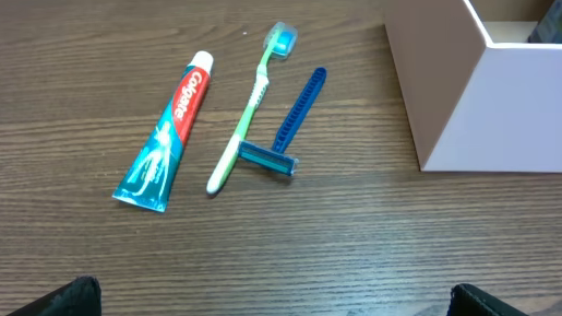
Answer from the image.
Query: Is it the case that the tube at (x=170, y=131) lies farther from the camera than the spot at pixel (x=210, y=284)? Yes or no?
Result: Yes.
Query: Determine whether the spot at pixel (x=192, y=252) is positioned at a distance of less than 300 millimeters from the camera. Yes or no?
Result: Yes.
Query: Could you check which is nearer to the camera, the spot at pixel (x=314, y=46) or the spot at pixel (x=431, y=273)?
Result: The spot at pixel (x=431, y=273).
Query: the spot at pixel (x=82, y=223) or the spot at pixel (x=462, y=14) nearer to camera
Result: The spot at pixel (x=462, y=14).
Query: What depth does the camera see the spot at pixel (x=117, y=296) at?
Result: 198 millimeters.
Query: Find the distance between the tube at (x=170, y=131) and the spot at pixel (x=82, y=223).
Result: 84 millimeters.
